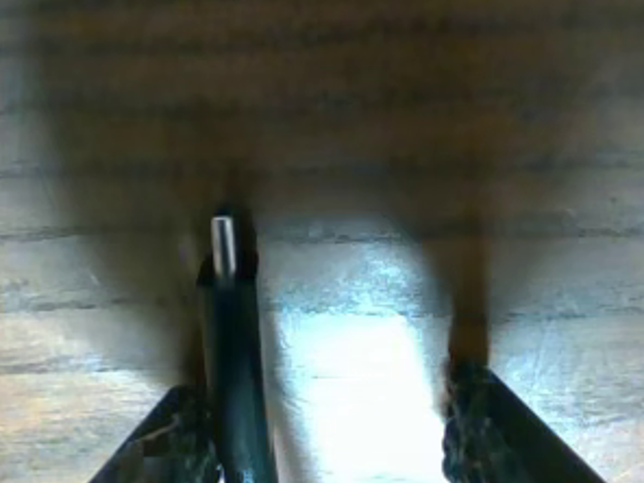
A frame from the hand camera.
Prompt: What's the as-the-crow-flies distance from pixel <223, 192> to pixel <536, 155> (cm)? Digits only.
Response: 3.5

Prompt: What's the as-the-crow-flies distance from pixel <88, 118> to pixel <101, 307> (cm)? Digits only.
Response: 2.6

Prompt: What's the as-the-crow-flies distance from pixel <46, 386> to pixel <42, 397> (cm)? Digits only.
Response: 0.2

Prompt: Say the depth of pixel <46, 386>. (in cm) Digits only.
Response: 9.9

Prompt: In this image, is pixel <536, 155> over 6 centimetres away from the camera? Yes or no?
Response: yes

